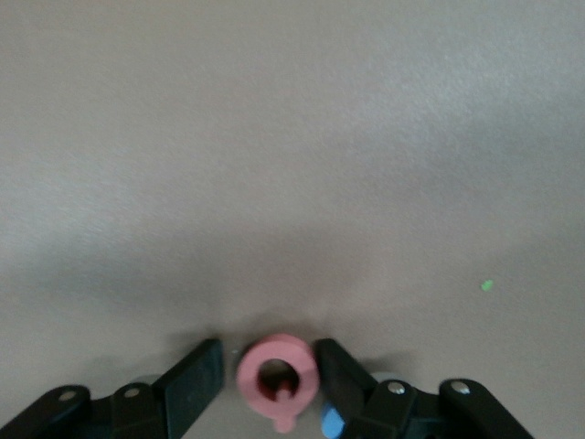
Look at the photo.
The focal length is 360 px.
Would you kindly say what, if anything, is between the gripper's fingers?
A pink ring-shaped piece with a short tail, resembling a letter Q, is between the gripper's fingers.
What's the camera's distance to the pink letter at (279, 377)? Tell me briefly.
From the lens, the pink letter at (279, 377) is about 14.9 cm away.
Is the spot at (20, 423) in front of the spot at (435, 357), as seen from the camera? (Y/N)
Y
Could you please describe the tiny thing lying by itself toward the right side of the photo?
It is a tiny bright green speck.
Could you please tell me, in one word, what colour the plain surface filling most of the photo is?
Grey
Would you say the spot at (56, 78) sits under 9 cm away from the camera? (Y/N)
N
